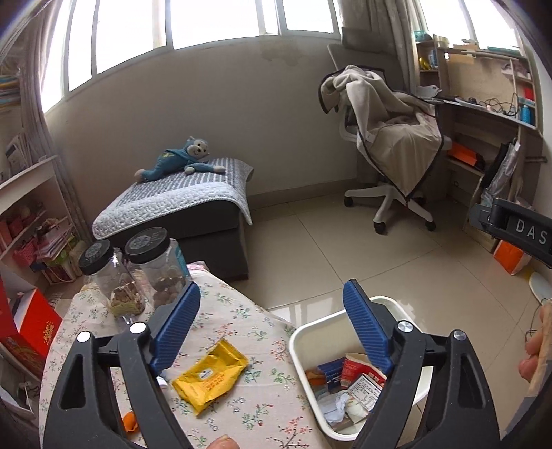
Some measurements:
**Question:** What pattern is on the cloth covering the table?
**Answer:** The tablecloth has a floral pattern.

**Question:** Estimate how far the white trash bin seen at (x=304, y=331) lies from the blue plush monkey seen at (x=179, y=160) in the physical scene.
**Answer:** 0.833 m.

**Question:** Pick the farther one: pixel (x=238, y=255) or pixel (x=267, y=357).
**Answer:** Pixel (x=238, y=255).

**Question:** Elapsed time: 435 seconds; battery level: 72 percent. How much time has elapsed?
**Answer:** 435 seconds have elapsed.

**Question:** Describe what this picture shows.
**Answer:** A black gripper is held above a cloth-covered table and a white bin with wrappers in it, in a room with an office chair, shelves and a plush toy on a dark piece of furniture.

**Question:** Tell me the distance from the viewpoint to the white trash bin seen at (x=304, y=331).
**Answer:** 0.336 m.

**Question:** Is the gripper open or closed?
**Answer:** It is open.

